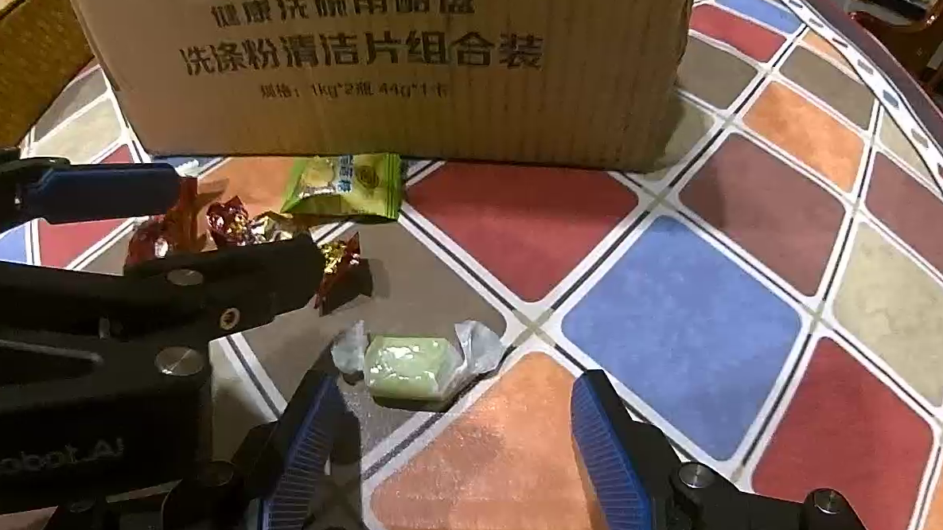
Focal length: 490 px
Grasp planning: width of the pale green candy @ (x=400, y=368)? No need to be exact. Say it as you would aloud. Answer: seventeen millimetres
The pale green candy @ (x=400, y=368) — depth? No need to be exact. Say it as you would aloud. Answer: one hundred thirty-one millimetres
How much does the pale green candy @ (x=400, y=368) measure along its longest side? No need to be exact. Say it as you would aloud. Answer: twenty-five millimetres
How far back from the lens is the green packet @ (x=338, y=185)? No need to be exact. Say it as you would aloud. Answer: one hundred seventy-two millimetres
